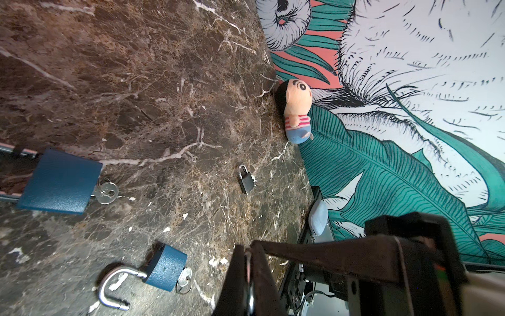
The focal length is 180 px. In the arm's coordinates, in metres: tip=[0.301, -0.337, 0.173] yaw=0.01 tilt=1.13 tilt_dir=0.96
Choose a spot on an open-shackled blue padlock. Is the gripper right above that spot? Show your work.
Open-shackled blue padlock: at (165, 274)
Where the gripper would land: (128, 241)
Error right in the picture: about 0.040 m
Error up in the picture: about -0.034 m
Picture right, in the arm's axes = (cos(yaw), sin(yaw)) = (cos(0.01), sin(0.01)) = (1.000, 0.010)
Picture up, in the arm's axes = (-sin(yaw), cos(yaw)) = (-0.010, 1.000)
Move = error right * picture right + error up * picture up = 0.040 * (1.000, 0.010) + (-0.034) * (-0.010, 1.000) = (0.040, -0.034) m
Target = tip + move = (0.301, -0.337) + (0.040, -0.034) = (0.341, -0.371) m
Length of the move = sqrt(0.040^2 + (-0.034)^2) = 0.052 m
Lined up (within 0.02 m)? 0.052 >= 0.02, so no
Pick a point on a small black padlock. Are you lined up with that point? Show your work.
Small black padlock: at (246, 180)
Where the gripper would land: (128, 241)
Error right in the picture: about 0.180 m
Error up in the picture: about 0.088 m
Picture right, in the arm's axes = (cos(yaw), sin(yaw)) = (cos(0.01), sin(0.01)) = (1.000, 0.010)
Picture up, in the arm's axes = (-sin(yaw), cos(yaw)) = (-0.010, 1.000)
Move = error right * picture right + error up * picture up = 0.180 * (1.000, 0.010) + 0.088 * (-0.010, 1.000) = (0.179, 0.090) m
Target = tip + move = (0.301, -0.337) + (0.179, 0.090) = (0.480, -0.247) m
Length of the move = sqrt(0.179^2 + 0.090^2) = 0.200 m
Lined up (within 0.02 m)? 0.200 >= 0.02, so no
